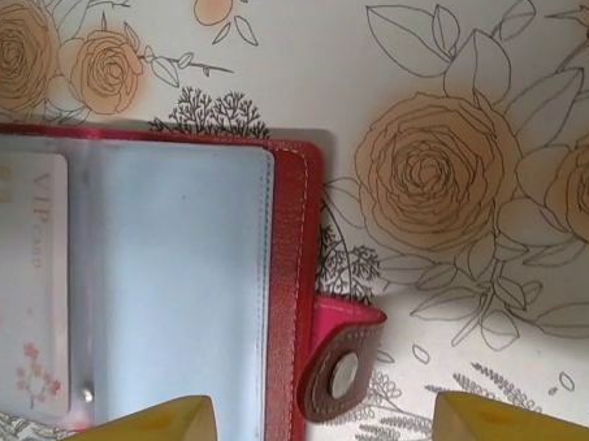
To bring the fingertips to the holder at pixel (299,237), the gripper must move 0.006m left, 0.011m up and 0.052m forward.
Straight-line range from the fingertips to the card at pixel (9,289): 0.146m.
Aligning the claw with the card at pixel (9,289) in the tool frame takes 0.113m left and 0.028m down.
